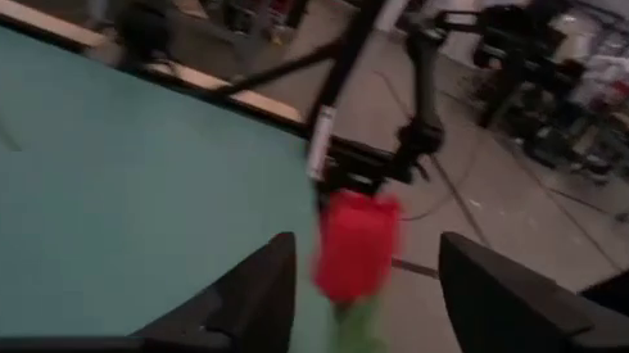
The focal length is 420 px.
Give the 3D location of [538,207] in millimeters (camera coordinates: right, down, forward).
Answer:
(2186, 301, 3943)

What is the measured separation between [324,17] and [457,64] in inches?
76.81

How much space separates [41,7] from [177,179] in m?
2.82

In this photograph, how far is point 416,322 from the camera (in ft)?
6.32

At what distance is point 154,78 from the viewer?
81.2 cm

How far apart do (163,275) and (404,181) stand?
0.65 metres

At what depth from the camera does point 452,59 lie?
5.76m

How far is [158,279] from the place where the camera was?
482mm

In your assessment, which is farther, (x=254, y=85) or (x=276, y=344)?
(x=254, y=85)

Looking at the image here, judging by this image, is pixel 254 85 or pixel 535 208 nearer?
pixel 254 85

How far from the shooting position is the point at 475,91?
5467 mm

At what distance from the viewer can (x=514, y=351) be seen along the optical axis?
0.226ft

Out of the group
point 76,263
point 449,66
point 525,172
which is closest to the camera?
point 76,263

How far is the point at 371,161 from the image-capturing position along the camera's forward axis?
0.96 meters

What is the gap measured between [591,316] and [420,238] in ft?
8.48

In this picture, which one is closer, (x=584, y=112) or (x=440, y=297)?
(x=440, y=297)

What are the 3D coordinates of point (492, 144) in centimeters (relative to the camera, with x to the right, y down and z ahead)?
(214.0, -38.6, 490.5)

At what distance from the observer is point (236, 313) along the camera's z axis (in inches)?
2.51

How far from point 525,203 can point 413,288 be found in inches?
91.11

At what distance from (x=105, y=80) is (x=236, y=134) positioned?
0.809 feet

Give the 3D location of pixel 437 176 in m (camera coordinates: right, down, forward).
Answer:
(1.023, 0.000, 3.425)

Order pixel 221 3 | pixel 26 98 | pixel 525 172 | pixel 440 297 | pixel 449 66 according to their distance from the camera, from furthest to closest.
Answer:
1. pixel 449 66
2. pixel 525 172
3. pixel 221 3
4. pixel 440 297
5. pixel 26 98

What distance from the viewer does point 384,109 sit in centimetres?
417.8
